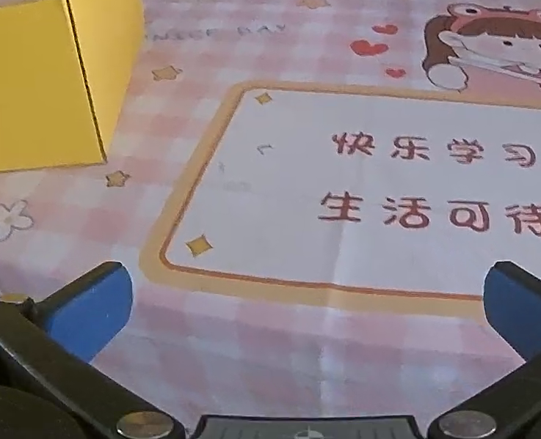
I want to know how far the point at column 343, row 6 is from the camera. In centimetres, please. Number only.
53.4
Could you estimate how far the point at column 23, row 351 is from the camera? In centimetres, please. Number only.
7.5
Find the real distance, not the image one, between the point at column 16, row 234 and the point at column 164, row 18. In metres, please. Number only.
0.320
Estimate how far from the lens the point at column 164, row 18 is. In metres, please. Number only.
0.534
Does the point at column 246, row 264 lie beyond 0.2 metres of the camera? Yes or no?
yes
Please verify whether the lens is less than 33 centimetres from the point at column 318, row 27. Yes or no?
no
